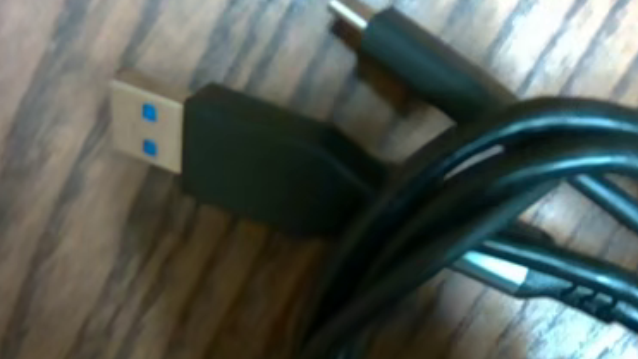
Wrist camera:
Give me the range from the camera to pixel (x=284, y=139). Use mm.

Pixel (x=284, y=139) lies at roughly 78 mm from the camera.

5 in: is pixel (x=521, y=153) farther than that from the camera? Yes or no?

No

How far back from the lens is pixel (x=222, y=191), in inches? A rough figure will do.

The distance between the lens and pixel (x=222, y=191) is 3 in.

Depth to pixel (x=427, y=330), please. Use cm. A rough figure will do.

In this image, the depth of pixel (x=427, y=330) is roughly 10 cm.

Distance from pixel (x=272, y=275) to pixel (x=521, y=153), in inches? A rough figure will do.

The vector from pixel (x=521, y=153) to pixel (x=272, y=275) has a length of 2 in.

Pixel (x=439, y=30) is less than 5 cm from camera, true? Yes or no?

No

